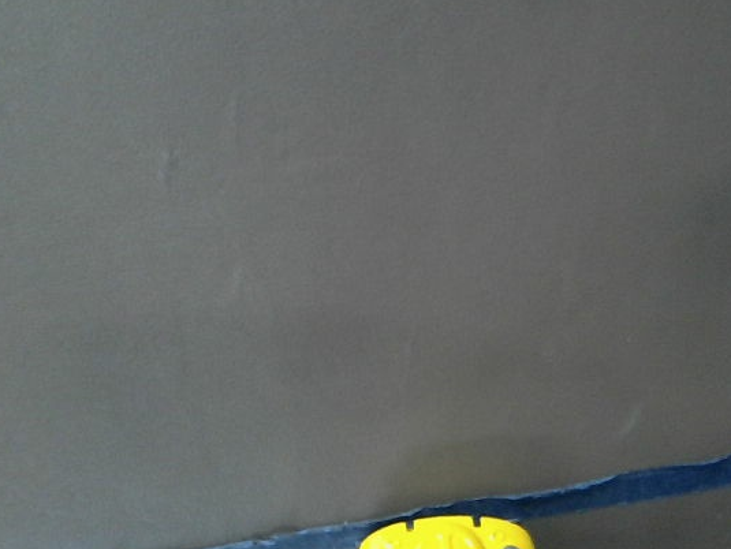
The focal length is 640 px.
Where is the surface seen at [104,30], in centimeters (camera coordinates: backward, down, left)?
(-14.4, -5.5, 5.9)

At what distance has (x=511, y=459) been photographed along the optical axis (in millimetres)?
169

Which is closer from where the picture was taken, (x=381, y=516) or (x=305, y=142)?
(x=305, y=142)

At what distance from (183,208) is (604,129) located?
0.10 m

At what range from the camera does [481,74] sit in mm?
144

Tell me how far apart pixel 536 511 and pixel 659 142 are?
0.333 feet

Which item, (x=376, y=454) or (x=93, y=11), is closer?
(x=93, y=11)

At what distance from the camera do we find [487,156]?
149 millimetres

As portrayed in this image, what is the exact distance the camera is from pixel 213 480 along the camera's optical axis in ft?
0.57

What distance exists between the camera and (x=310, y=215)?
0.15 m

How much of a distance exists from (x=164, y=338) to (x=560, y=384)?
0.10 metres

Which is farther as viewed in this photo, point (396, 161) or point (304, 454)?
point (304, 454)

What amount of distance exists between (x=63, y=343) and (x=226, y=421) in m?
0.05

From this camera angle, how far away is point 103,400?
0.17 m

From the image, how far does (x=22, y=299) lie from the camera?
0.529 feet

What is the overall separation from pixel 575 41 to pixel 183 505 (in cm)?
15.5

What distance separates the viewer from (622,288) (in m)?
0.16

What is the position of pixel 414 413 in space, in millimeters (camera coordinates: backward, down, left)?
(-166, 36, -13)

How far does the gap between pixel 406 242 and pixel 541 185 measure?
35mm

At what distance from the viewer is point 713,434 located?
0.17m

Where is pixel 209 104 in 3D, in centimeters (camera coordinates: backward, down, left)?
(-14.8, -3.9, 3.6)
